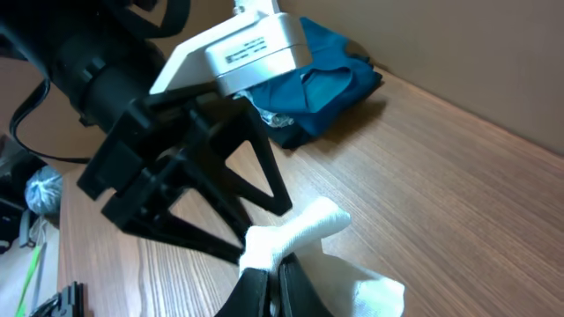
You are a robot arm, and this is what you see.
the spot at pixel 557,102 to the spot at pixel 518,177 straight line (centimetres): 10
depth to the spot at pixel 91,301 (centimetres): 50
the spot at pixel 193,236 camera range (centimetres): 15
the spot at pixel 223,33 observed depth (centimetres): 12
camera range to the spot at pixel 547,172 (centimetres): 38
